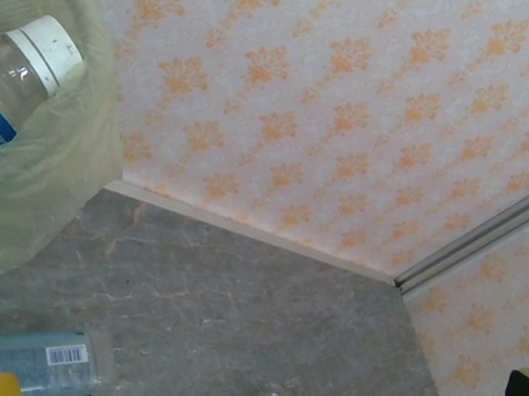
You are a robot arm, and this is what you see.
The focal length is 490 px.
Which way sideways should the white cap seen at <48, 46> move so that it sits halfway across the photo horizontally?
right
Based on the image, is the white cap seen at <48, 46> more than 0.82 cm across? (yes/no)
yes
